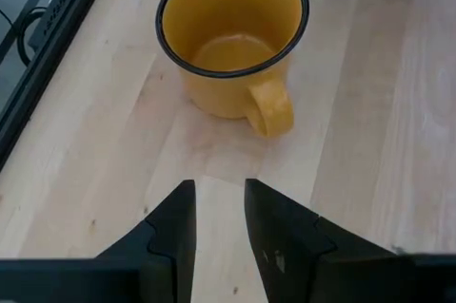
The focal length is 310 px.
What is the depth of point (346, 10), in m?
0.321
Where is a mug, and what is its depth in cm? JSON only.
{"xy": [231, 17], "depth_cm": 29.6}
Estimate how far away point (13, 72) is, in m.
1.544
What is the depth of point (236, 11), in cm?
28.8
